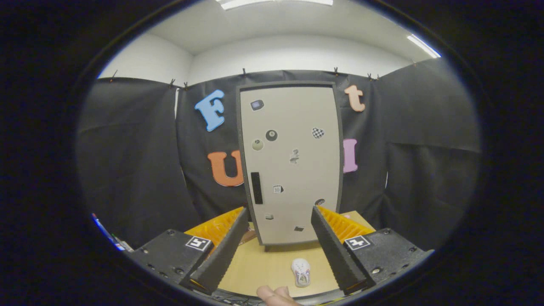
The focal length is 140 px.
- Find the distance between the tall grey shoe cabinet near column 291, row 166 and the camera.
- ~0.519 metres
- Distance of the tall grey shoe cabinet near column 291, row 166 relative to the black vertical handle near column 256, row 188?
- ~0.171 metres
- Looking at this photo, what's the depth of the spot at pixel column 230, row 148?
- ~1.014 metres
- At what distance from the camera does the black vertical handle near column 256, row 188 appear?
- ~0.537 metres
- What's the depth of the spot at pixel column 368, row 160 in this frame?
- ~1.039 metres
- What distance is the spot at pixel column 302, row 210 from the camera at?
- ~0.552 metres
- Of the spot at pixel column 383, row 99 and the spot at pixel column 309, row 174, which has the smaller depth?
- the spot at pixel column 309, row 174
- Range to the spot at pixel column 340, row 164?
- ~0.513 metres
